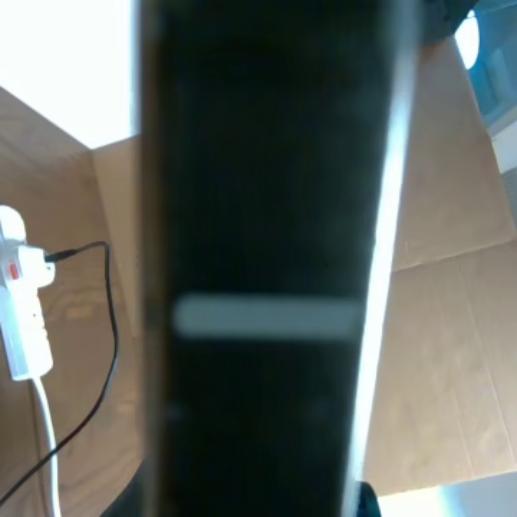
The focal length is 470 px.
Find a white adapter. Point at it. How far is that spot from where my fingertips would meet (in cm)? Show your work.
Where the fingertips would meet: pixel (225, 423), depth ≈ 9.5 cm
White adapter: pixel (20, 272), depth ≈ 52.2 cm
Forward = object depth − fingertip depth = 52.2 − 9.5 = 42.7 cm
Right of the fingertips ≈ -23.4 cm
Down from the fingertips ≈ -1.8 cm
Straight-line distance = √(forward² + right² + down²) = √(42.7² + (-23.4)² + (-1.8)²) = 48.7 cm
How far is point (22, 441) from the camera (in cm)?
52.6
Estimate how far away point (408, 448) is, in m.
0.87
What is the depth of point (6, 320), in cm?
53.8
